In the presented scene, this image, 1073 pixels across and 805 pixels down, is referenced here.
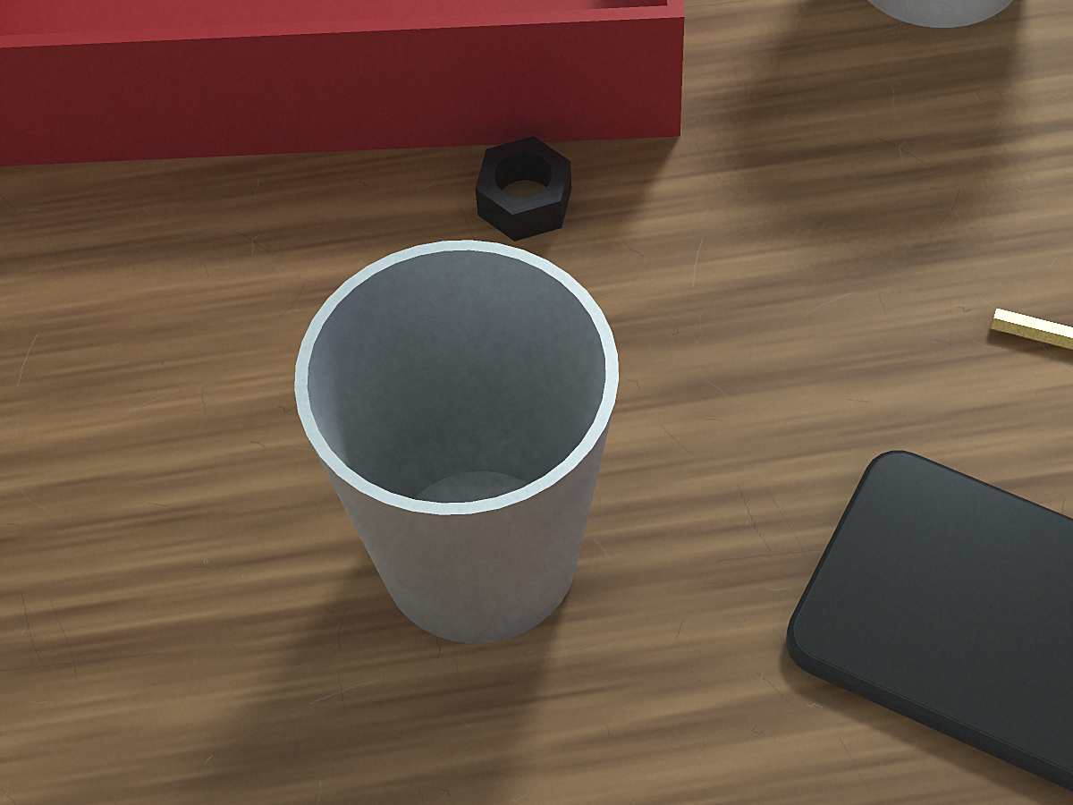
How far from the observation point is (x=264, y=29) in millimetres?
605

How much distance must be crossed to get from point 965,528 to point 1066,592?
31mm

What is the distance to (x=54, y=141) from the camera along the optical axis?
0.642 meters

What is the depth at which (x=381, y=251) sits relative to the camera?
629 mm

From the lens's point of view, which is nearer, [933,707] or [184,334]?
[933,707]

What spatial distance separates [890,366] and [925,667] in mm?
97

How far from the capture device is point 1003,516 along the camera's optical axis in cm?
56.6

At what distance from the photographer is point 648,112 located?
63.7cm

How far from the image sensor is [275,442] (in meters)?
0.596

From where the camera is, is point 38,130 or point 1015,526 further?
point 38,130

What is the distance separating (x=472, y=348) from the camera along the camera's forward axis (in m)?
0.543

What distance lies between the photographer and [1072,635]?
547 millimetres

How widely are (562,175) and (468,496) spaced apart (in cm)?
10.6

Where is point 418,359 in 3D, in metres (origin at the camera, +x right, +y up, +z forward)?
(-0.030, 0.011, 0.543)

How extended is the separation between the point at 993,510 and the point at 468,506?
16.4cm

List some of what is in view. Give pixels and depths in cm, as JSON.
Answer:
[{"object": "cup", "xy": [462, 423], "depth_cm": 56.7}]

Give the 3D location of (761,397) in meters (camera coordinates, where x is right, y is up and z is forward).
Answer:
(0.063, 0.001, 0.598)

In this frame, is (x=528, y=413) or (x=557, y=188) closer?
(x=528, y=413)
